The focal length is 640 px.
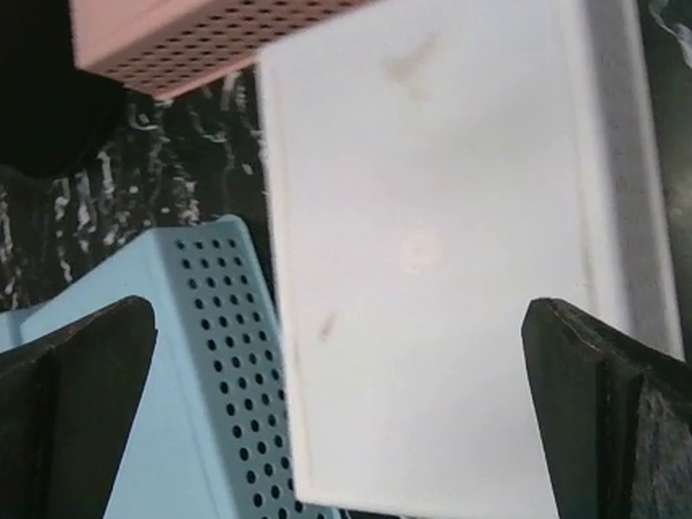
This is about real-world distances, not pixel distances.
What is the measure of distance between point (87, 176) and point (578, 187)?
49.9 centimetres

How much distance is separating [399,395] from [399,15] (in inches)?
7.59

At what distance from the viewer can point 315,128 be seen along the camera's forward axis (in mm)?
351

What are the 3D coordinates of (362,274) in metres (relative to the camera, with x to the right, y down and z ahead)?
(0.009, 0.008, 0.333)

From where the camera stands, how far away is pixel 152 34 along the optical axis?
44.3 centimetres

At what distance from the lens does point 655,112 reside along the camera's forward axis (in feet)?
1.07

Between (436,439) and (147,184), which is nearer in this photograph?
(436,439)

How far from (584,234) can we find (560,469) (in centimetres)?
16.6

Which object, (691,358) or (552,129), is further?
(691,358)

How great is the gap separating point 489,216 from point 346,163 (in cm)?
8.7

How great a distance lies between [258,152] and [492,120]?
0.796ft

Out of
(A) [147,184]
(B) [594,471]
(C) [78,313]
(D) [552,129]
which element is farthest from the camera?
(A) [147,184]

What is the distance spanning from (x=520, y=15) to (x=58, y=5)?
0.42 metres

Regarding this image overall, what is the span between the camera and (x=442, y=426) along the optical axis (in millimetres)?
307

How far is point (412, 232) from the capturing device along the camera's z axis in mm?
315

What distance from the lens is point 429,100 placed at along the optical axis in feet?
1.01

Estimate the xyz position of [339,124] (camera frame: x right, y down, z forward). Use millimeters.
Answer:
(-3, -73, 341)

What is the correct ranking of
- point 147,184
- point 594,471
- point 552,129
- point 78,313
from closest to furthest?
point 594,471 → point 552,129 → point 78,313 → point 147,184

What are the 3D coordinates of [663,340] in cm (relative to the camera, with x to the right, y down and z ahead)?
(15.1, 3.9, 29.5)

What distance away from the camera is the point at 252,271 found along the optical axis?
484 mm

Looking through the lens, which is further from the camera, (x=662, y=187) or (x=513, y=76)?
(x=662, y=187)

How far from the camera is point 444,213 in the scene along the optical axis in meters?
0.30

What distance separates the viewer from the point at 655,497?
0.269ft
